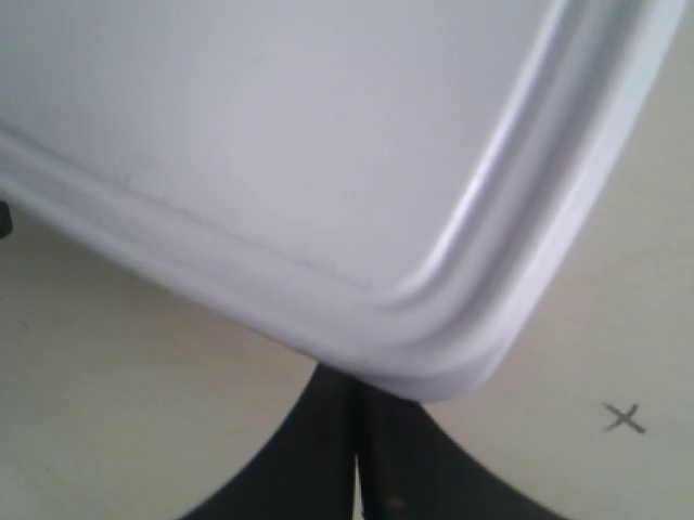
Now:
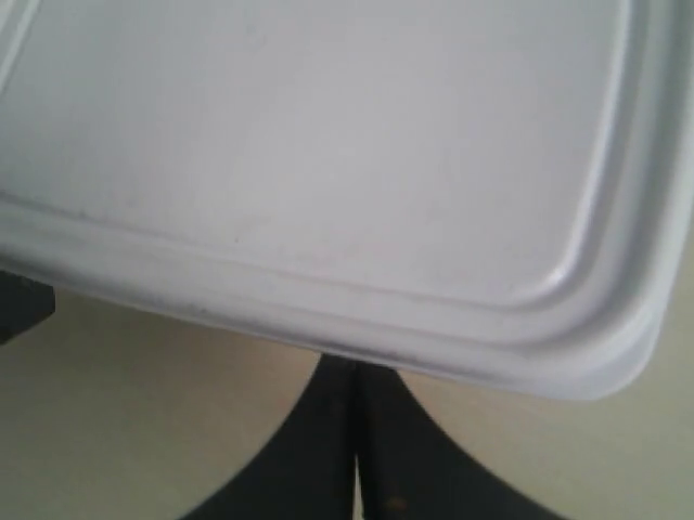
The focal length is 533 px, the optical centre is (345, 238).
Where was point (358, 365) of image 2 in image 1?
on the gripper
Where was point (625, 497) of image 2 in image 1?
out of view
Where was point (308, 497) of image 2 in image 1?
on the gripper
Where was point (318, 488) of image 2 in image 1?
on the gripper
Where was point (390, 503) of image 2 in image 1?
on the gripper
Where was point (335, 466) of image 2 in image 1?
on the gripper
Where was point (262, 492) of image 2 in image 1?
on the gripper
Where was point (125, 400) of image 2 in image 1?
out of view
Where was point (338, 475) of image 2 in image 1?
on the gripper
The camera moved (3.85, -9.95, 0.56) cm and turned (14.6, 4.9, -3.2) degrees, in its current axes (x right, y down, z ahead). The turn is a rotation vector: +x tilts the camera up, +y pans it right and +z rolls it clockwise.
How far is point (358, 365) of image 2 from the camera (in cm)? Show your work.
Match in image 1: it moves with the camera, so can't triangulate
Estimated depth ≈ 10.5 cm
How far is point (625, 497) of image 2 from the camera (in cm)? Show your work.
Match in image 1: out of view, so can't triangulate
Estimated depth ≈ 13.4 cm
